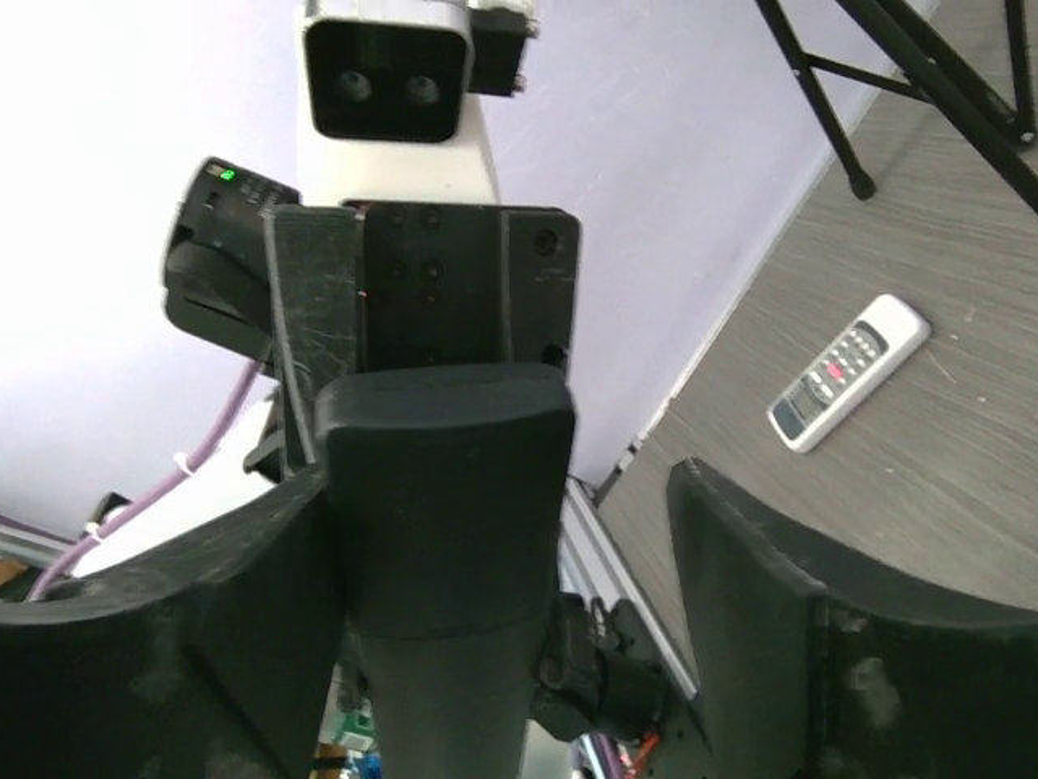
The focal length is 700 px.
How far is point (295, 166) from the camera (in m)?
0.637
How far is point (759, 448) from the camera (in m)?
0.595
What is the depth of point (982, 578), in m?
0.398
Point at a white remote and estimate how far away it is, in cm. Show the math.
Pixel: (886, 333)
Edge pixels: (780, 435), (912, 309)
Span in the image = sqrt((912 - 780)^2 + (435 - 309)^2) = 182 px
Actual span ≈ 13.3 cm
Depth = focal length * actual span / span in the image = 700 * 13.3 / 182 = 51.2 cm
